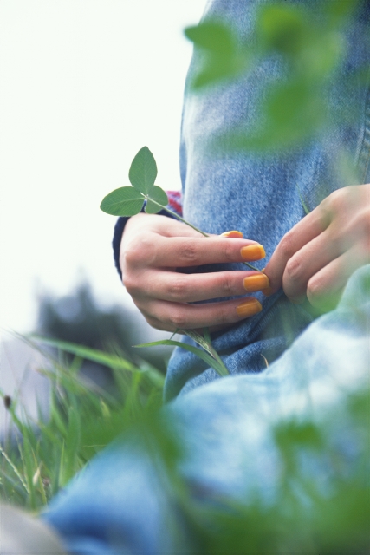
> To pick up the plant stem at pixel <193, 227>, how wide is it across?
0.2 cm
